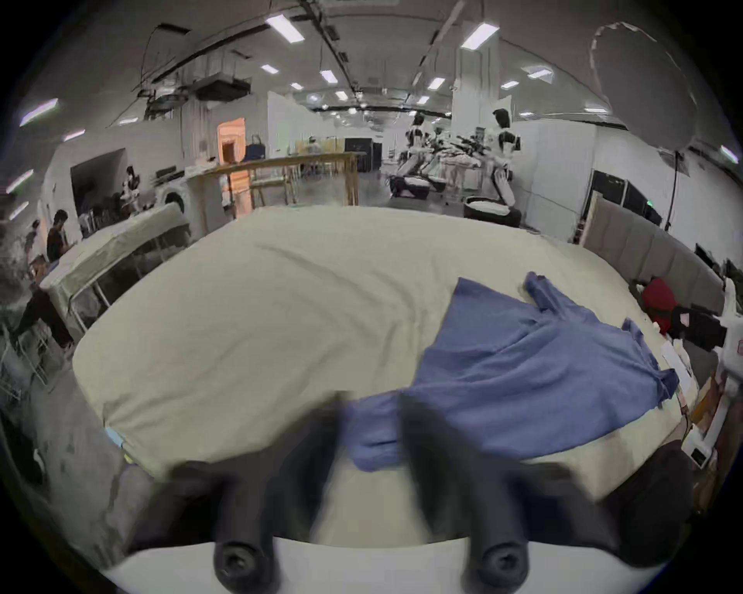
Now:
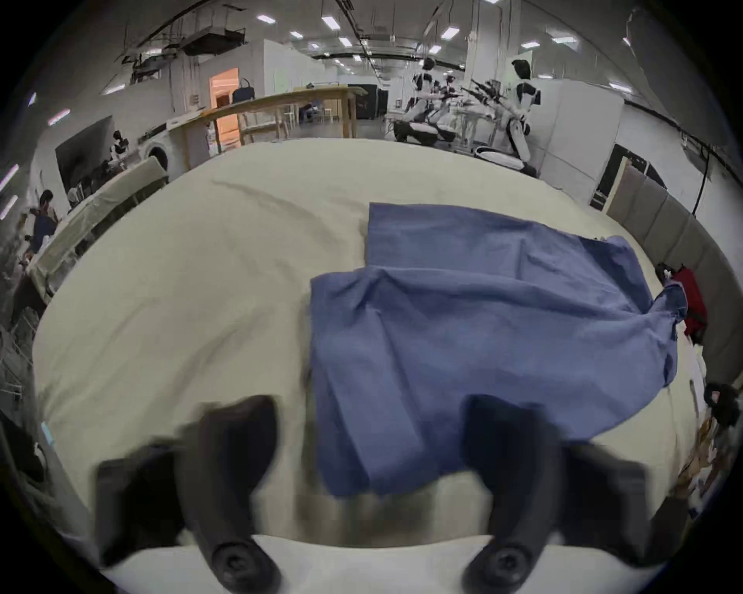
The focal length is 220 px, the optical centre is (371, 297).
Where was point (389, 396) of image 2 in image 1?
[415, 373]
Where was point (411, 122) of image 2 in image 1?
[405, 176]
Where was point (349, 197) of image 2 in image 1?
[374, 270]
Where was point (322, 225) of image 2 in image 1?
[363, 291]
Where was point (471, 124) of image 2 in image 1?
[460, 174]
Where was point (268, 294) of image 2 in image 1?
[344, 332]
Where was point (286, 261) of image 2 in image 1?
[349, 314]
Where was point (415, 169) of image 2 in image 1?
[415, 241]
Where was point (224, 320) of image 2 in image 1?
[321, 346]
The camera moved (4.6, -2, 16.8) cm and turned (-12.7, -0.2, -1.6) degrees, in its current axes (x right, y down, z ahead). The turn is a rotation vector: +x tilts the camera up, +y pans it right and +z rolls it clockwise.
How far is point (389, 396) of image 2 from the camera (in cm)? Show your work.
Same point in image 1: (415, 373)
Lens distortion: small
Corrected for the turn = (415, 373) rotated by (12.7, 0.2, 1.6) degrees = (412, 323)
Disparity in y = 323 - 396 = -73 px
Pixels from centre = 323 - 297 = 26 px
Depth = (focal length * move down - pixels from centre * move ahead) / disparity = (220 * (-2) - 26 * 16.8) / (-73) = (-440 - 436.8) / (-73) = -876.8 / (-73) = 12.0 cm
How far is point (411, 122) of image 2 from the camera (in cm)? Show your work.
Same point in image 1: (405, 176)
Lens distortion: too large to triangulate
Depth by eye ~ 263.8 cm
